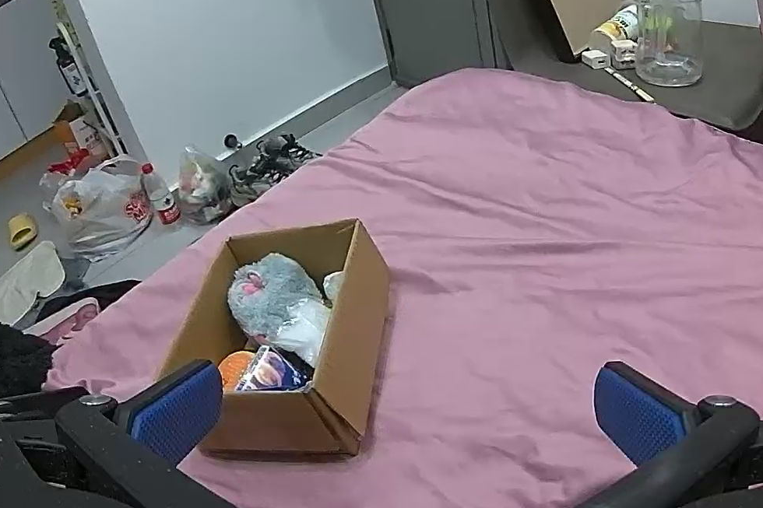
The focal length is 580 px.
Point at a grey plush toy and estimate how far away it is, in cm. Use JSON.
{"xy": [270, 285], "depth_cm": 51.8}
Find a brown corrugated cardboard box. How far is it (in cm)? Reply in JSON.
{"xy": [321, 418], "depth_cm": 39.4}
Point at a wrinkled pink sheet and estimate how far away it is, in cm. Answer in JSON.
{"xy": [555, 232], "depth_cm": 58.5}
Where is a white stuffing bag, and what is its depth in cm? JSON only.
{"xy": [101, 208], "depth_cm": 144.6}
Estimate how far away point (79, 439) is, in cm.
7.1
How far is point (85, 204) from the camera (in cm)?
140.6
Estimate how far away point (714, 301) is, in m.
0.461
